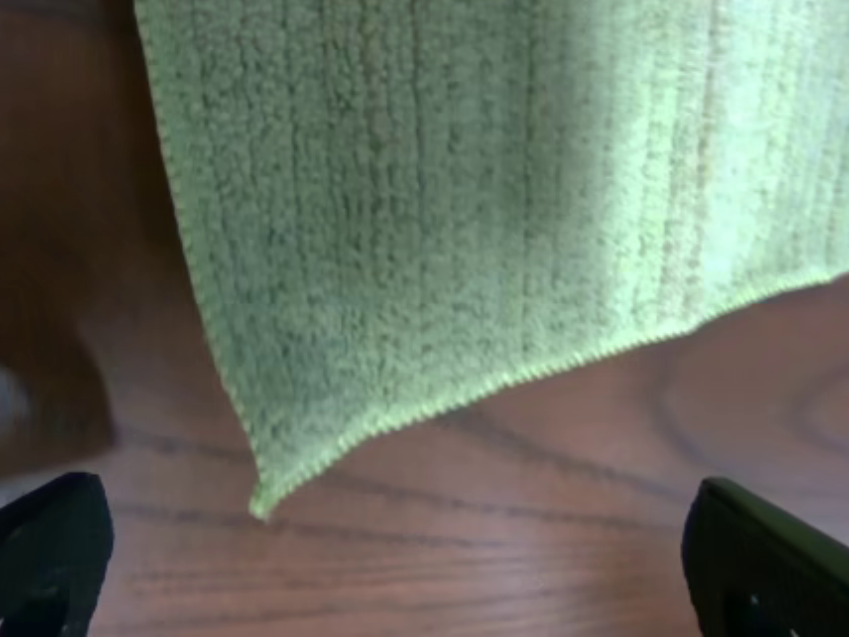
Q1. How far in the gripper's pointing direction does the cloth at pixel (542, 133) lie beyond the fingertips? No need to be exact. Use a full sentence.
A1. The approach-axis offset between the TCP and the cloth is 0.06 m.

Q2. Do I correct left or right to get aligned with the cloth? Use a full sentence.
A2. From the hand's current position, the cloth is to the right.

Q3. Up or down, and how much, to bring the fingers in line with the cloth in the wrist camera picture? No need to be exact. Use a full sentence.
A3. The TCP, moving up or down in the tool frame to center on the cloth, needs to go 0.04 m up.

